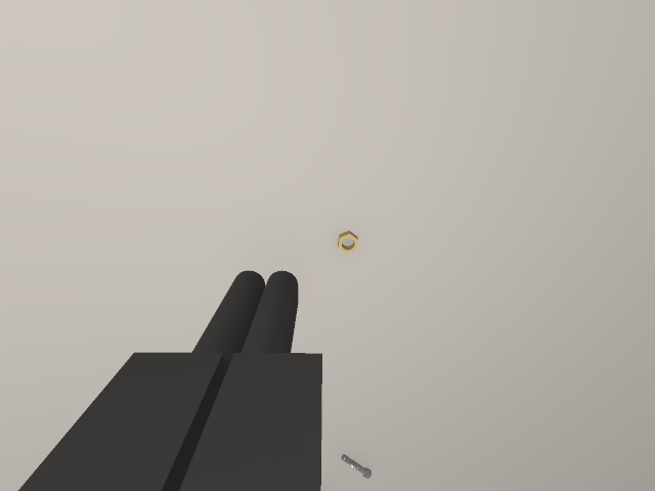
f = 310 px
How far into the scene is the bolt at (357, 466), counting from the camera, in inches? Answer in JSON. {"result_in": 8.9}
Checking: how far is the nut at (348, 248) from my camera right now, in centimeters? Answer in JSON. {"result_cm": 16.0}
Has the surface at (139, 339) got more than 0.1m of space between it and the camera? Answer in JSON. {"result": true}
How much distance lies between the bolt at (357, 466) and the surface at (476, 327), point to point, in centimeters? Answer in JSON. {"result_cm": 13.8}
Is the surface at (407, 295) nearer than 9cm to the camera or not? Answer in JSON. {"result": false}
